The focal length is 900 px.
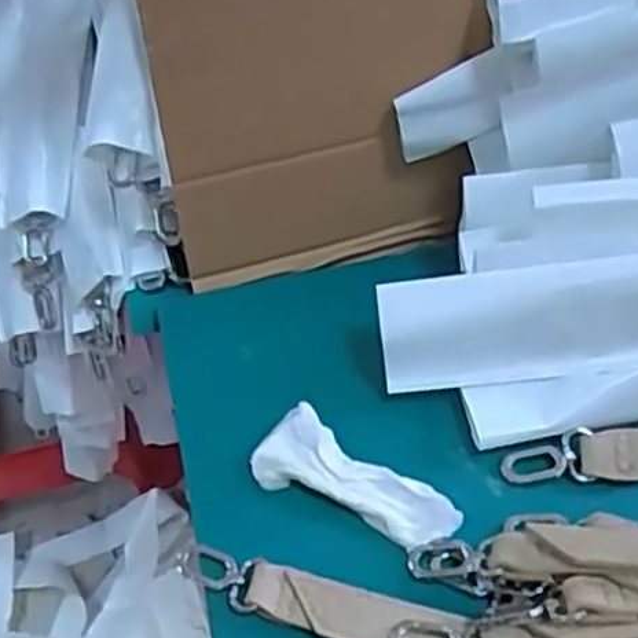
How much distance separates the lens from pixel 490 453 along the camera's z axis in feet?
1.464

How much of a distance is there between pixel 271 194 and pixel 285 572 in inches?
8.28

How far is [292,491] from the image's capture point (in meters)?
0.433

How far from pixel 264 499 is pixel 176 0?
238 mm

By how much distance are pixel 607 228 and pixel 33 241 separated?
1.220 ft

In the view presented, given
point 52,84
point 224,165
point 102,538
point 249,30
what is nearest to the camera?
point 249,30

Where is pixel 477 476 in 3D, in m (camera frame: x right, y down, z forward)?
(0.076, 0.077, 0.445)

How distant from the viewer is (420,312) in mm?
449

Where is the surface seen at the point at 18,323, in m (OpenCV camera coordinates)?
(-0.214, 0.003, 0.623)

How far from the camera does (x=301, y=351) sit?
47.5 centimetres

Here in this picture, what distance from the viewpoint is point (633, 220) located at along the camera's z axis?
0.442m

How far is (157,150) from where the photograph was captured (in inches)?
19.91

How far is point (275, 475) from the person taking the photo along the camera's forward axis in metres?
0.434

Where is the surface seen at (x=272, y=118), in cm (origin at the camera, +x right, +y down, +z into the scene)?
(-2.5, -10.4, 46.9)

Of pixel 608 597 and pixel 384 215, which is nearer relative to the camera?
pixel 608 597

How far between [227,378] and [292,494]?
75 millimetres

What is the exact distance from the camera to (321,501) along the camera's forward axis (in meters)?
0.430

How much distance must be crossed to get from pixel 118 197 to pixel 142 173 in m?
0.022

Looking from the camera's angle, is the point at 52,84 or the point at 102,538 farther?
the point at 102,538

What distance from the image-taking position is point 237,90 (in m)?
0.447

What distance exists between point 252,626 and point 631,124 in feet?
0.985

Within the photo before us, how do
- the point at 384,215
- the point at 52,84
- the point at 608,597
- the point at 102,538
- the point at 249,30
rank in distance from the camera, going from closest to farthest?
1. the point at 608,597
2. the point at 249,30
3. the point at 384,215
4. the point at 52,84
5. the point at 102,538
